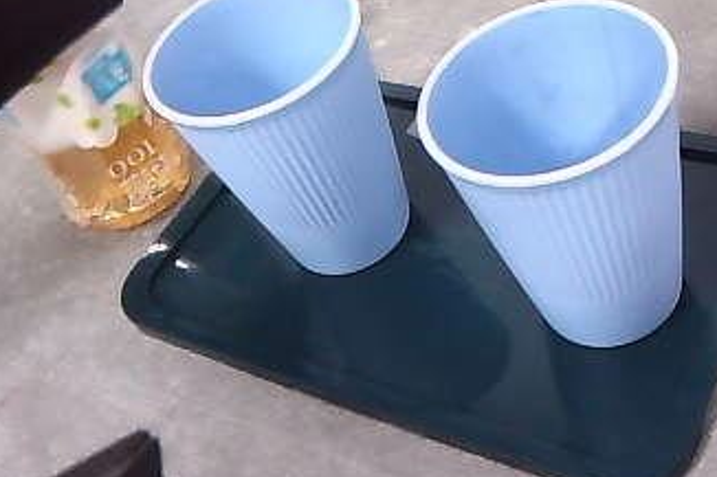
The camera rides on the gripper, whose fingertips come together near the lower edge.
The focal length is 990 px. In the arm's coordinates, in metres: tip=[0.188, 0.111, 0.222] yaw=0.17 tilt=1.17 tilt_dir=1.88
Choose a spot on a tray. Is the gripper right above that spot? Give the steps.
Tray: pixel (502, 401)
Where the gripper would land: below the picture
Error right in the picture ≈ -0.056 m
Error up in the picture ≈ 0.139 m
Picture right, in the arm's axes = (cos(yaw), sin(yaw)) = (cos(0.17), sin(0.17)) = (0.986, 0.169)
Picture up, in the arm's axes = (-sin(yaw), cos(yaw)) = (-0.169, 0.986)
Move = error right × picture right + error up × picture up = -0.056 × (0.986, 0.169) + 0.139 × (-0.169, 0.986) = (-0.079, 0.128) m
Target = tip + move = (0.188, 0.111) + (-0.079, 0.128) = (0.109, 0.239) m
Length of the move = √((-0.079)² + 0.128²) = 0.150 m
Lined up (within 0.02 m)? 0.150 ≥ 0.02, so no
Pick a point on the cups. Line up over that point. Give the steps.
Cups: pixel (271, 117)
Where the gripper would land: below the picture
Error right in the picture ≈ -0.107 m
Error up in the picture ≈ 0.197 m
Picture right, in the arm's axes = (cos(yaw), sin(yaw)) = (cos(0.17), sin(0.17)) = (0.986, 0.169)
Picture up, in the arm's axes = (-sin(yaw), cos(yaw)) = (-0.169, 0.986)
Move = error right × picture right + error up × picture up = -0.107 × (0.986, 0.169) + 0.197 × (-0.169, 0.986) = (-0.139, 0.176) m
Target = tip + move = (0.188, 0.111) + (-0.139, 0.176) = (0.049, 0.287) m
Length of the move = √((-0.139)² + 0.176²) = 0.224 m
Lined up already (within 0.02 m)? 0.224 ≥ 0.02, so no
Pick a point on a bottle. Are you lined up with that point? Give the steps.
Bottle: pixel (108, 159)
Where the gripper would land: below the picture
Error right in the picture ≈ -0.223 m
Error up in the picture ≈ 0.265 m
Picture right, in the arm's axes = (cos(yaw), sin(yaw)) = (cos(0.17), sin(0.17)) = (0.986, 0.169)
Picture up, in the arm's axes = (-sin(yaw), cos(yaw)) = (-0.169, 0.986)
Move = error right × picture right + error up × picture up = -0.223 × (0.986, 0.169) + 0.265 × (-0.169, 0.986) = (-0.265, 0.224) m
Target = tip + move = (0.188, 0.111) + (-0.265, 0.224) = (-0.077, 0.335) m
Length of the move = √((-0.265)² + 0.224²) = 0.347 m
Lined up (within 0.02 m)? 0.347 ≥ 0.02, so no
